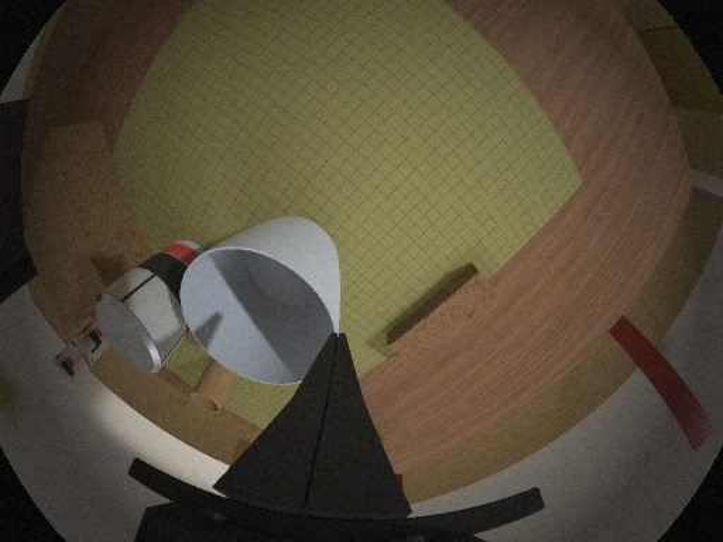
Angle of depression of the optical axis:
64 deg
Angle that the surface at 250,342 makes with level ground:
86 deg
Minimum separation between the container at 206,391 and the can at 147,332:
76 millimetres
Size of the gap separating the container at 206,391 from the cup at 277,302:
118 millimetres
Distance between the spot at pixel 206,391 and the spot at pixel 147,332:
136 millimetres
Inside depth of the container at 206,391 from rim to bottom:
60 millimetres
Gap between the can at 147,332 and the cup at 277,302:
27 millimetres
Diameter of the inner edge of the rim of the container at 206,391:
35 millimetres
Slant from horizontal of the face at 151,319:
90 deg
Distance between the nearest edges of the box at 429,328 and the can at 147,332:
170 millimetres
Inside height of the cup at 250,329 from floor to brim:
84 millimetres
